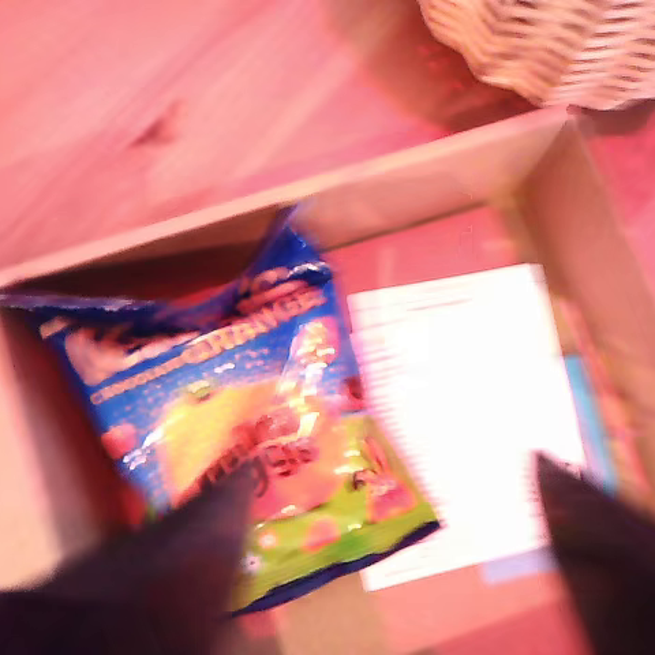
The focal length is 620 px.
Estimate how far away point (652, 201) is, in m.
0.272
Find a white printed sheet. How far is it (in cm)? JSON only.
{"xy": [466, 411], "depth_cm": 25.0}
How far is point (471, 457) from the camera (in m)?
0.247
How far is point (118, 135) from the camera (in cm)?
26.8
